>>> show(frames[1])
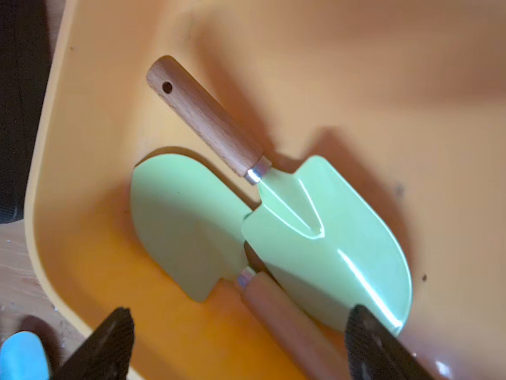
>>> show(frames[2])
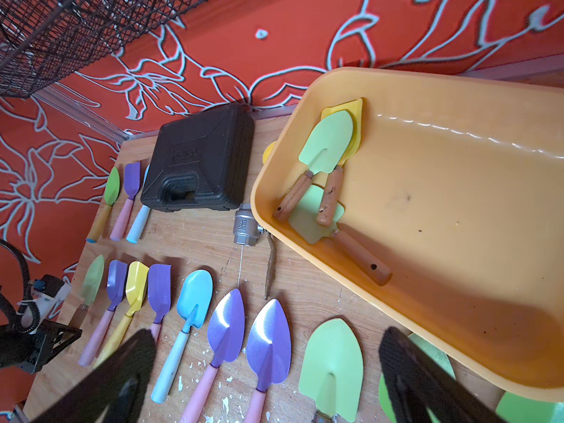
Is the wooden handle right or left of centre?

Right

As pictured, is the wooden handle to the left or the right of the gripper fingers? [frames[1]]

Left

